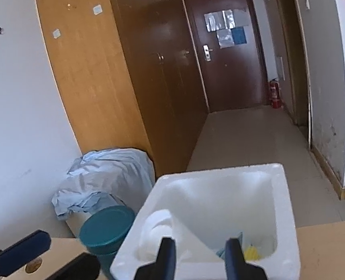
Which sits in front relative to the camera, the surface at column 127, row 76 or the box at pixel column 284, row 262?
It looks like the box at pixel column 284, row 262 is nearer.
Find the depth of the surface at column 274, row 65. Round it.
About 3.5m.
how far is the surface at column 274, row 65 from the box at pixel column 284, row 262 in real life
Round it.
Roughly 3.9m in a straight line.
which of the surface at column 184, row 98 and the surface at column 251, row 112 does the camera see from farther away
The surface at column 251, row 112 is more distant.
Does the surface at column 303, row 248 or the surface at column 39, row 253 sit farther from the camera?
The surface at column 303, row 248 lies farther out.
